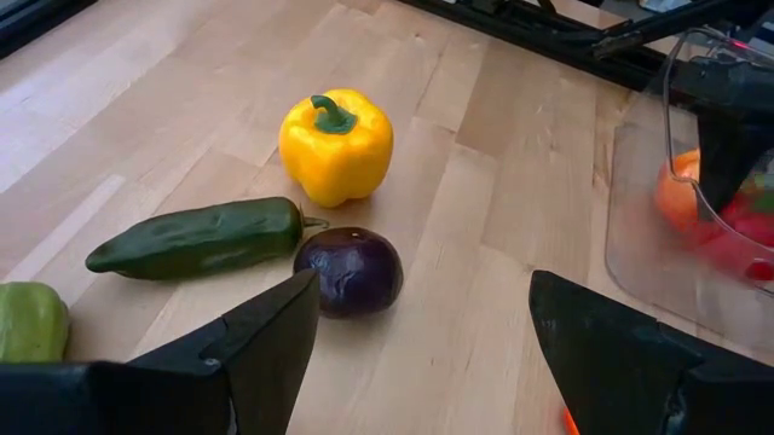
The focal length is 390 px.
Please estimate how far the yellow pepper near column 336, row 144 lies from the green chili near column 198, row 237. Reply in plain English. As the crow flies, the yellow pepper to the green chili is 10.4 cm.
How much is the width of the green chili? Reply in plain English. The green chili is approximately 4.3 cm in width.
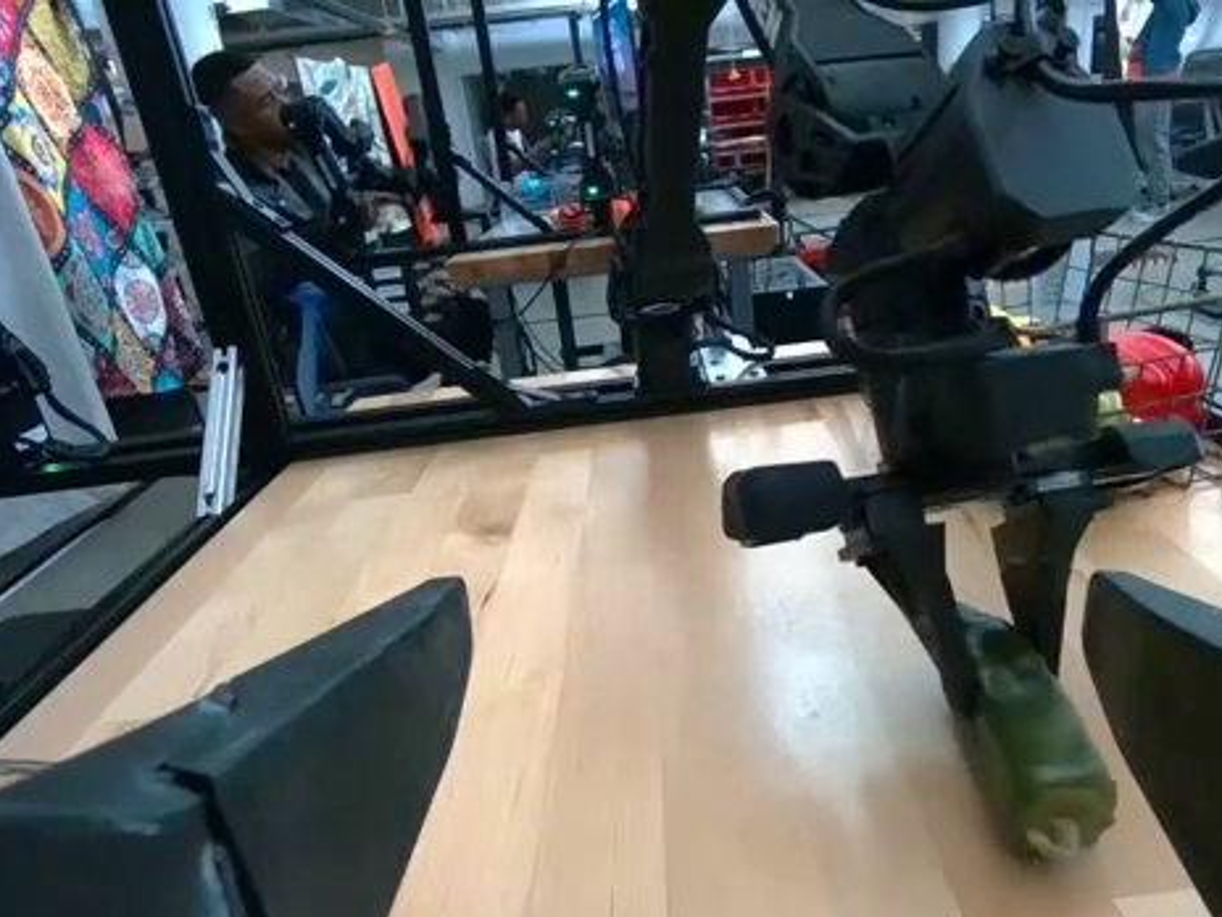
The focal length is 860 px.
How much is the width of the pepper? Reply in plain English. The pepper is approximately 4.2 cm in width.
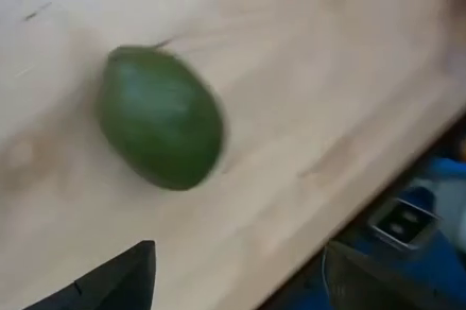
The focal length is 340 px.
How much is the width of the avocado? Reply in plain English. The avocado is approximately 4.7 cm in width.
